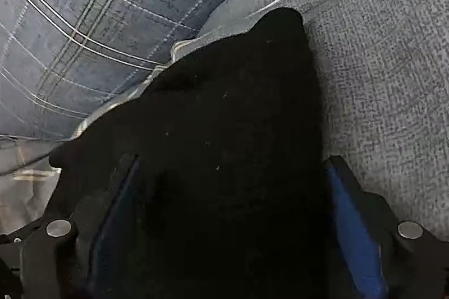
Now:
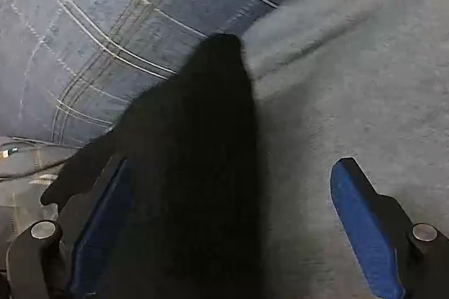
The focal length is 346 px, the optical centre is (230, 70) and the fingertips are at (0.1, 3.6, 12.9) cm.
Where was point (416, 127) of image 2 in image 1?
[400, 114]
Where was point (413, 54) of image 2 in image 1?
[392, 33]
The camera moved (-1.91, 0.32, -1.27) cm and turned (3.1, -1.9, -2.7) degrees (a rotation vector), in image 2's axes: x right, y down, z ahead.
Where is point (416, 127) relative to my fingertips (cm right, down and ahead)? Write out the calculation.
Match in image 1: (400, 114)
Lens distortion: too large to triangulate
Depth by eye ≈ 13.2 cm
Right of the camera ≈ 8.0 cm
Down from the camera ≈ 2.5 cm
From the fingertips = (right, down, depth) - fingertips = (8.0, 2.5, 13.2) - (0.1, 3.6, 12.9) = (7.9, -1.1, 0.3) cm
Between the fingers? no
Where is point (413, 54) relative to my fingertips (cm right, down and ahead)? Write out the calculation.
Match in image 1: (392, 33)
Lens distortion: too large to triangulate
Depth by eye ≈ 15.4 cm
Right of the camera ≈ 9.1 cm
Down from the camera ≈ -0.8 cm
From the fingertips = (right, down, depth) - fingertips = (9.1, -0.8, 15.4) - (0.1, 3.6, 12.9) = (9.0, -4.4, 2.5) cm
Between the fingers? no
